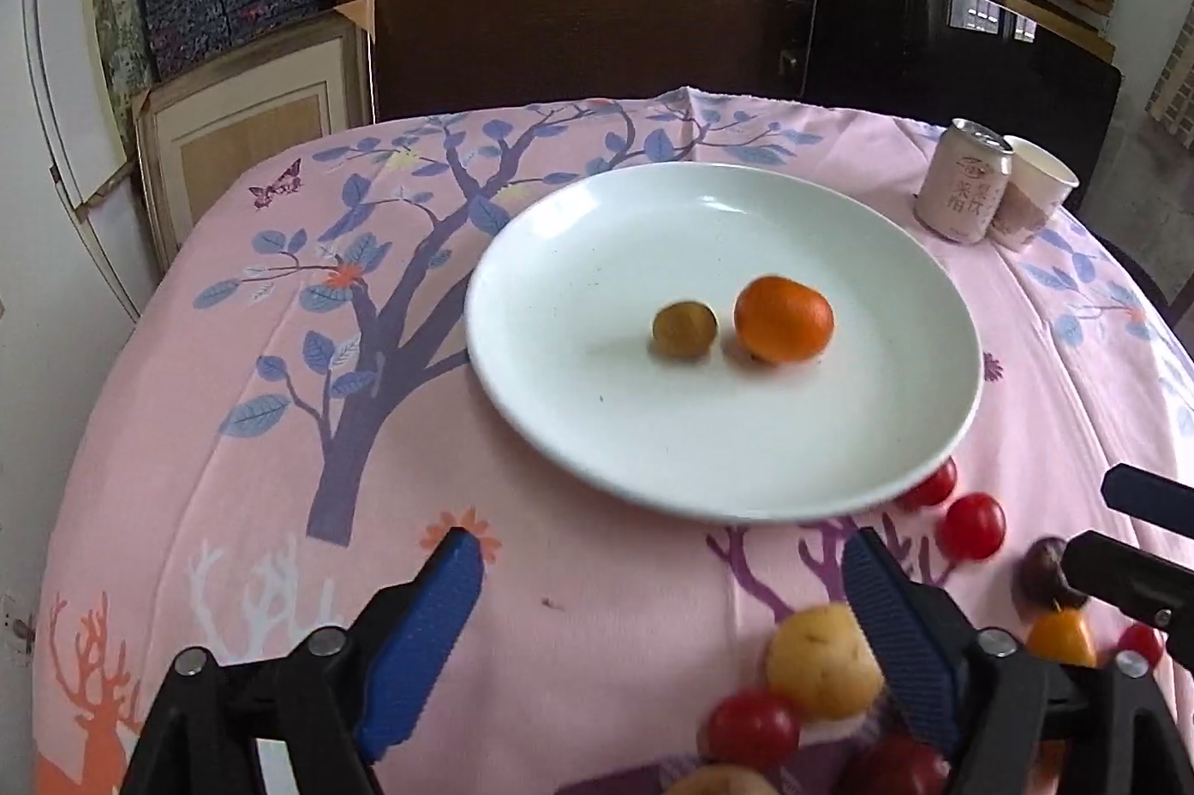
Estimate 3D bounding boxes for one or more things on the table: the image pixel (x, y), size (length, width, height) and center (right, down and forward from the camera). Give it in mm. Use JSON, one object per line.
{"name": "red cherry tomato", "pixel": [974, 528], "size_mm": [27, 26, 23], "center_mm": [156, 59, 177]}

